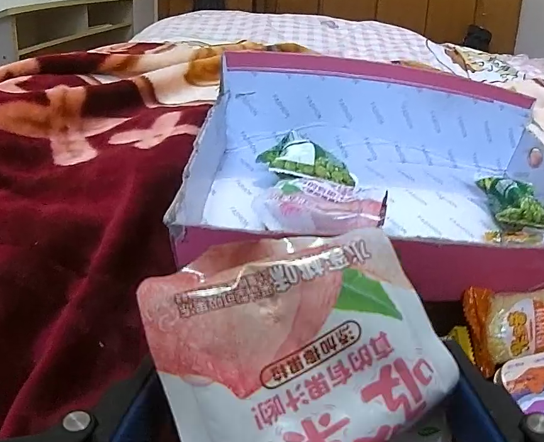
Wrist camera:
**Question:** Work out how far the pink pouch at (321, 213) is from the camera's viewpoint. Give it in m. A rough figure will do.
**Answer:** around 0.20m

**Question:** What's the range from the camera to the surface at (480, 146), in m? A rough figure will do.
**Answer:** around 0.31m

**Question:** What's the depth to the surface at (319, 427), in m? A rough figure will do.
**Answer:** around 0.08m

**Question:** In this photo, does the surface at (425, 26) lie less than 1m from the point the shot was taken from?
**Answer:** no

